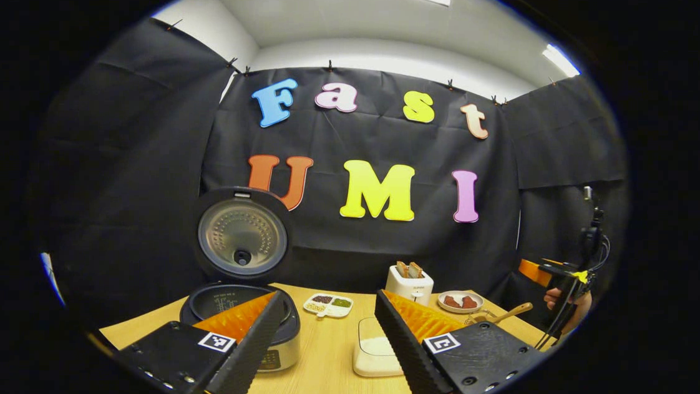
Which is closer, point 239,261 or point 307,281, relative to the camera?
point 239,261

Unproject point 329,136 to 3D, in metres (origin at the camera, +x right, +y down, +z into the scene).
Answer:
(-0.097, -0.331, 0.913)

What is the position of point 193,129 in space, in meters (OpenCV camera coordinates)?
(-0.773, -0.400, 0.713)

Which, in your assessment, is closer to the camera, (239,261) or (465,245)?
(239,261)

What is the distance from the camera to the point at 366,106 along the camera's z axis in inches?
36.83

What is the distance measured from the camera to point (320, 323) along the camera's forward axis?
18.18 inches

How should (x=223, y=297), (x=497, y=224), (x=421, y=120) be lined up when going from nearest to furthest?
1. (x=223, y=297)
2. (x=497, y=224)
3. (x=421, y=120)

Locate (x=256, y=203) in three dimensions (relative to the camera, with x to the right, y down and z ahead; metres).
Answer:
(-0.170, 0.013, 0.332)

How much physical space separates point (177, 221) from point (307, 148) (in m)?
0.745

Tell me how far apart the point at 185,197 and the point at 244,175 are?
0.332 metres

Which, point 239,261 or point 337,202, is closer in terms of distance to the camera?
point 239,261

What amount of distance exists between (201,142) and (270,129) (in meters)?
0.381

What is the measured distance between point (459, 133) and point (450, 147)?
123 millimetres

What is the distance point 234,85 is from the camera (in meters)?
0.925

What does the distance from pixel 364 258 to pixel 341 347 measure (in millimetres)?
482

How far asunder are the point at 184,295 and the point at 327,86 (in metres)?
1.477

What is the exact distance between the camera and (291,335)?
214mm

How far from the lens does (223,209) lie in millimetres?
318

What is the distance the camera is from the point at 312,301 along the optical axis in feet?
1.964

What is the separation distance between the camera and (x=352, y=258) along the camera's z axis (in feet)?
2.664

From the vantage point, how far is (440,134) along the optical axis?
0.899 m

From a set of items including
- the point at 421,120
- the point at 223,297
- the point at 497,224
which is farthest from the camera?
the point at 421,120

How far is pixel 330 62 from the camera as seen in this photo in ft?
3.283
